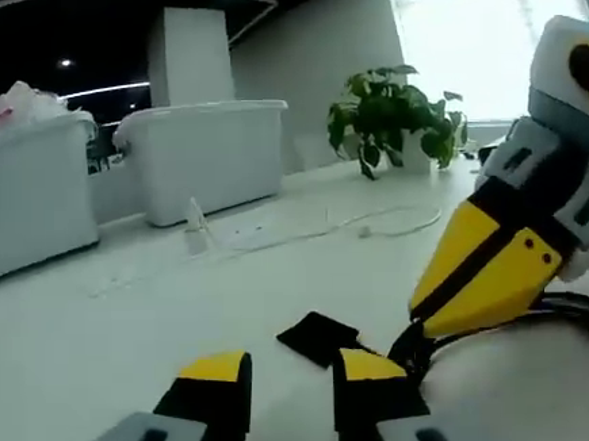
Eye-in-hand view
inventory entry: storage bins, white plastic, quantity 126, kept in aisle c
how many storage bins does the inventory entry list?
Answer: 126 bins
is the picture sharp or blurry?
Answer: blurry
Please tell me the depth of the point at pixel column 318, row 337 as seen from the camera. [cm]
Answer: 17.0 cm
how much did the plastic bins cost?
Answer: the photo can't tell you what the bins cost.
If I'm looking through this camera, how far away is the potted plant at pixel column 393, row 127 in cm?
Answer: 71.5 cm
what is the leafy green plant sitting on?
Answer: it's sitting on the white table.
